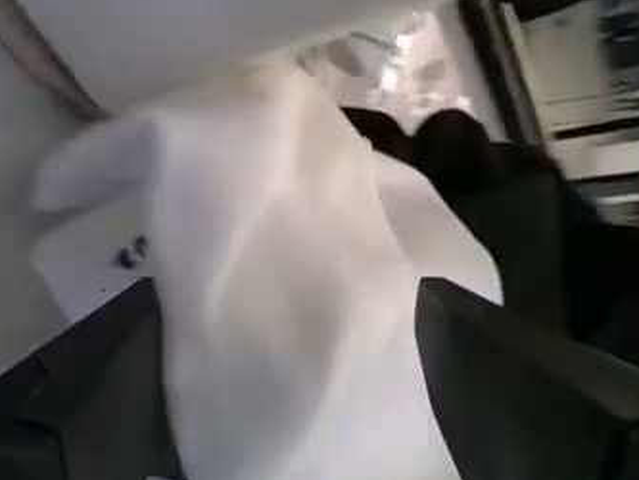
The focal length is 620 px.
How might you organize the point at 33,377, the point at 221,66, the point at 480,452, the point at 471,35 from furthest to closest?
the point at 471,35
the point at 221,66
the point at 480,452
the point at 33,377

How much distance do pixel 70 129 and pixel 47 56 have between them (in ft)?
0.058

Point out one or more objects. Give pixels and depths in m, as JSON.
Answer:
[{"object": "white cloth", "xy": [284, 304], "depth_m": 0.114}]

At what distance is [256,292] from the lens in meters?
0.112

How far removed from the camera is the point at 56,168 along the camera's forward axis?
0.122m

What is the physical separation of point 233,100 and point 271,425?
0.204ft

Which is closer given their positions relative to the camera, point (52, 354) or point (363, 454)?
point (52, 354)

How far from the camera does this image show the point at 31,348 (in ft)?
0.408

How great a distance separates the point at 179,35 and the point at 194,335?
0.061m

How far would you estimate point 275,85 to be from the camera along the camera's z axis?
0.129 meters

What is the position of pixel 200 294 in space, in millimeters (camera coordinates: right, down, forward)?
(-20, 9, 105)

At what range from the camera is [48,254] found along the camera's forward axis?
127 mm

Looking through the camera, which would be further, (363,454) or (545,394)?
(363,454)

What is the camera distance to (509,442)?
82 mm

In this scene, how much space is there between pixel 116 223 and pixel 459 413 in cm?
7.3

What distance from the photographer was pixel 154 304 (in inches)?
3.60

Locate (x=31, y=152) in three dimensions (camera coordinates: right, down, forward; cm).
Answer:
(-6.4, -1.9, 13.1)

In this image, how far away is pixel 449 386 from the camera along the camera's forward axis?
0.316 ft
